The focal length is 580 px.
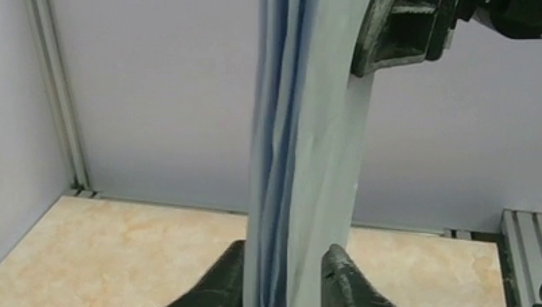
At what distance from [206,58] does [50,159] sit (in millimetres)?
325

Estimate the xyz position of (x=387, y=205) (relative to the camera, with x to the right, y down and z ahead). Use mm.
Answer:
(193, 86, 959)

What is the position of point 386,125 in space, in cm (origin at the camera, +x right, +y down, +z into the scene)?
(17.7, -4.2, 89.3)

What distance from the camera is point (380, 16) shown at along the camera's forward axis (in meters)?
0.225

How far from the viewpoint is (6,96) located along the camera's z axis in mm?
869

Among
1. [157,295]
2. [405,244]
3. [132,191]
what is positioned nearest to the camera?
[157,295]

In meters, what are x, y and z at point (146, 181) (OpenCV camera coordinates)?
(-0.222, 0.050, 1.042)

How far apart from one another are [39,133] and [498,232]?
0.763 metres

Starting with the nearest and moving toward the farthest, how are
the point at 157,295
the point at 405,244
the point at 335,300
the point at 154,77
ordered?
the point at 335,300
the point at 157,295
the point at 405,244
the point at 154,77

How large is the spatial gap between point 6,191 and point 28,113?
0.130 m

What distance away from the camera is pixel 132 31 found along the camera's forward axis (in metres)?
0.910

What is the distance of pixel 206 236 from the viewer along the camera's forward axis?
0.887m

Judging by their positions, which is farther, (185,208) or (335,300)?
(185,208)

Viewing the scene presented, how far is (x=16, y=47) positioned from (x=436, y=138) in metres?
0.647

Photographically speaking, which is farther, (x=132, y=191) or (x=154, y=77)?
(x=132, y=191)

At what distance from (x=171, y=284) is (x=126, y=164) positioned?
0.314 m

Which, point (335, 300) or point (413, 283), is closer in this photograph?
point (335, 300)

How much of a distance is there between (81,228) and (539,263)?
2.243 feet

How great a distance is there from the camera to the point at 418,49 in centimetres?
27.8

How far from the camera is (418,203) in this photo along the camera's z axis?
94.4 centimetres

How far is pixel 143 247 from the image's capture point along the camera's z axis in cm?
86.5

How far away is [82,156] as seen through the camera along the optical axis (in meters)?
1.045

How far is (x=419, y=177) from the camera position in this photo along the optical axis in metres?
0.920
